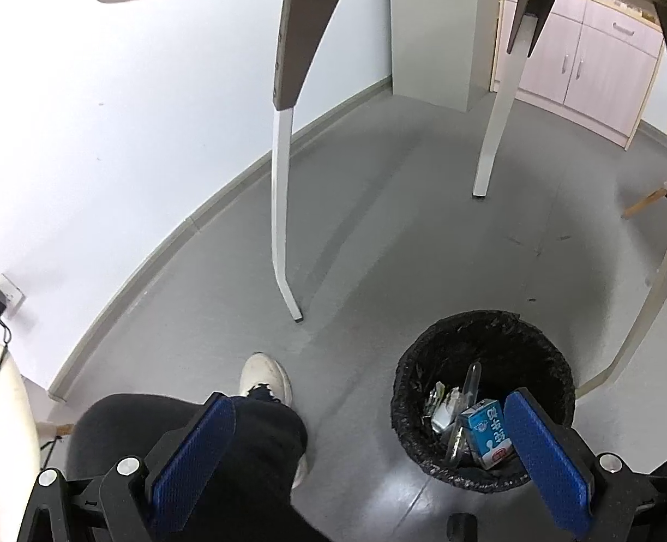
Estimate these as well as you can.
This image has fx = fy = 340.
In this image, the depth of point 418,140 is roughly 118.5 cm.
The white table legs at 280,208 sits 52.7 cm from the camera.
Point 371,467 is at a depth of 56.2 cm.
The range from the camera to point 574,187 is 95.7 cm.
